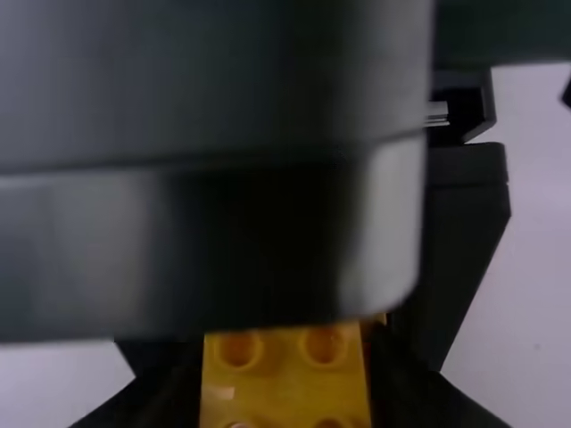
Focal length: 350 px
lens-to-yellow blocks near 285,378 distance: 7.4 cm
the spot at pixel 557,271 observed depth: 12.7 cm
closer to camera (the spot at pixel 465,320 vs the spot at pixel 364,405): the spot at pixel 364,405
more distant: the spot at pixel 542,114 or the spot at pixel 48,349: the spot at pixel 542,114
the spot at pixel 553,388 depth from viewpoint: 11.0 cm
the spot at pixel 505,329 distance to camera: 11.9 cm
